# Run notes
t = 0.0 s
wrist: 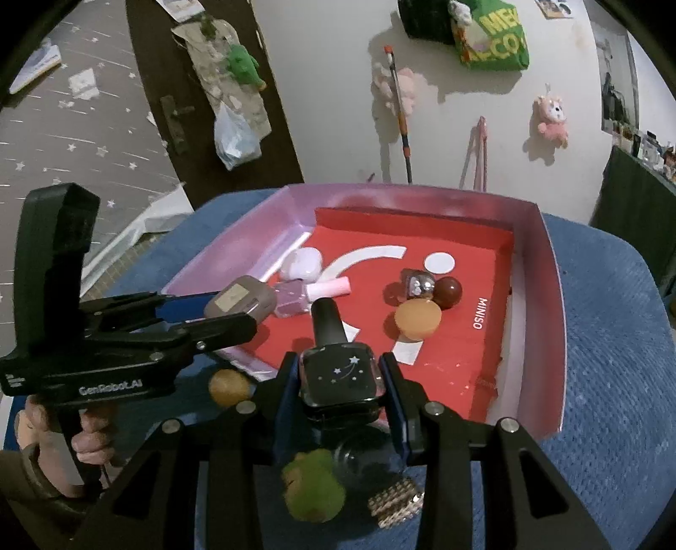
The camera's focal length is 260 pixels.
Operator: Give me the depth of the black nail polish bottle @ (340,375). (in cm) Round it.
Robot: 10
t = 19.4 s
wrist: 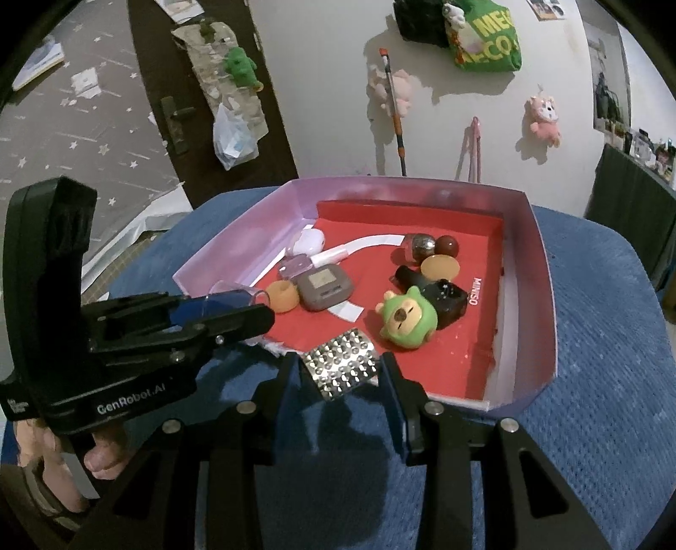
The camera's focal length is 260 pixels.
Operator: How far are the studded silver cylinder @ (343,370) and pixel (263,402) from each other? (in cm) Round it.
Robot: 3
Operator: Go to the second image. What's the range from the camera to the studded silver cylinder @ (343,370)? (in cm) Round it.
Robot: 9
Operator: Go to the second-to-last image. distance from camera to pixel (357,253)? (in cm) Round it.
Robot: 28
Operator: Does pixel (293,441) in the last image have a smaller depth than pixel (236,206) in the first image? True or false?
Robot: true
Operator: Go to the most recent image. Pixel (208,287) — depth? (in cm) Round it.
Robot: 25
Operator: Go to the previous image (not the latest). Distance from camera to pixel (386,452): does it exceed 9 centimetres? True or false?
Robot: true
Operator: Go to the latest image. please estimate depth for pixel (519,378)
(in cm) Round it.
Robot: 13
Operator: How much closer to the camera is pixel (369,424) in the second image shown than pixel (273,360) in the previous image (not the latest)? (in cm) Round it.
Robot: 5
